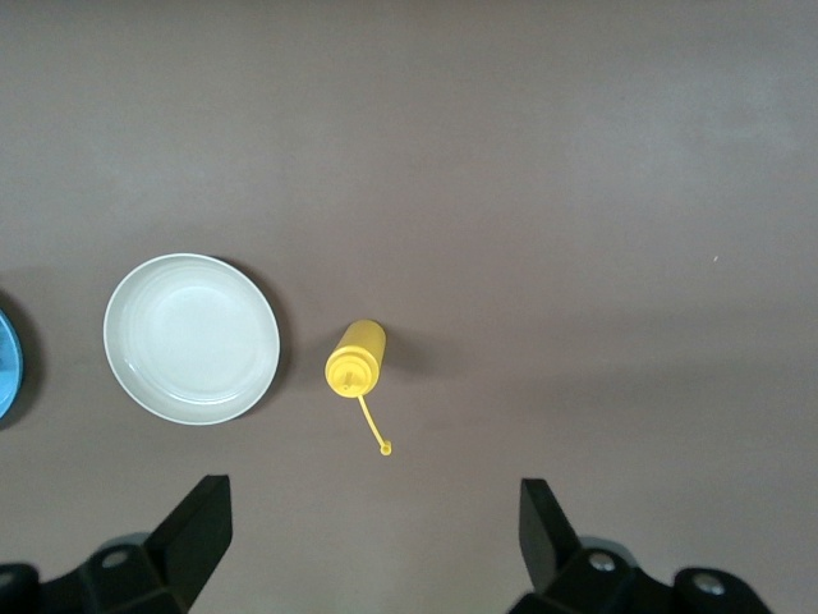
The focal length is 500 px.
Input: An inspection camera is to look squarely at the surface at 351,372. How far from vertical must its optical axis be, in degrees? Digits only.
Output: 12
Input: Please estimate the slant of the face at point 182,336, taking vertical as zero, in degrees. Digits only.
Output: 88
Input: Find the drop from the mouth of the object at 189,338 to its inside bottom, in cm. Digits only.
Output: 1.8
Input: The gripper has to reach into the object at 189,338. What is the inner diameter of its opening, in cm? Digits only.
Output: 18.5
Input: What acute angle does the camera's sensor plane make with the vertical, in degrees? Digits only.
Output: 80
